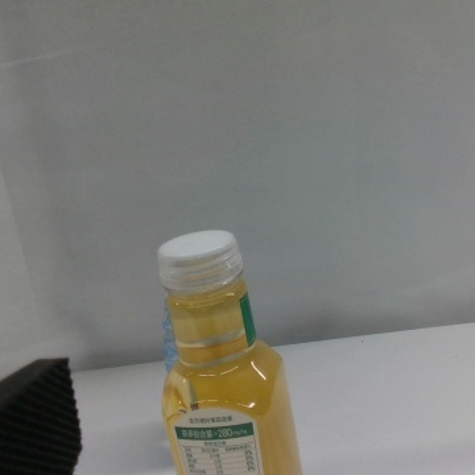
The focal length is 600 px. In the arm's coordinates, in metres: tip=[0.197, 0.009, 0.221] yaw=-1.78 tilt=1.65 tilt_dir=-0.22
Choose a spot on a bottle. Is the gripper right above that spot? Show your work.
Bottle: at (226, 389)
Where the gripper would land: below the picture
Offset right in the picture ≈ -0.052 m
Offset up in the picture ≈ 0.153 m
Picture right, in the arm's axes = (cos(yaw), sin(yaw)) = (cos(-1.78), sin(-1.78)) = (-0.208, -0.978)
Picture up, in the arm's axes = (-sin(yaw), cos(yaw)) = (0.978, -0.208)
Move = offset right × picture right + offset up × picture up = -0.052 × (-0.208, -0.978) + 0.153 × (0.978, -0.208) = (0.160, 0.019) m
Target = tip + move = (0.197, 0.009) + (0.160, 0.019) = (0.357, 0.028) m
Distance to move = √(0.160² + 0.019²) = 0.161 m
Lined up (within 0.02 m)? 0.161 ≥ 0.02, so no
